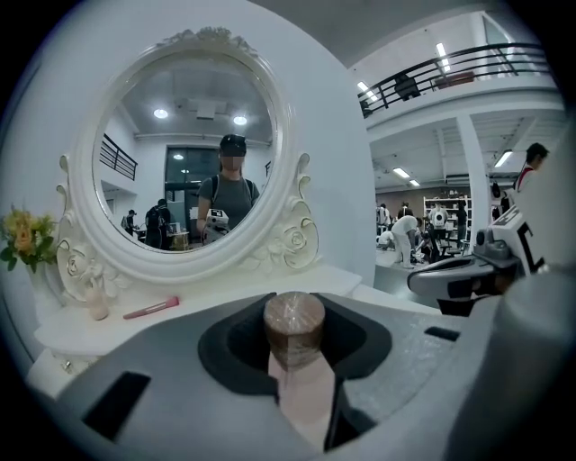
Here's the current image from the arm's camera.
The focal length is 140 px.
### Where in the image can you see the round brown lid?
[293, 320]

### Can you see whether the point at [193, 276] or the point at [335, 286] is farther from the camera?
the point at [335, 286]

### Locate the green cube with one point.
no green cube visible

### In this picture, how far from the camera is the point at [405, 159]? Round it.
roughly 296 cm

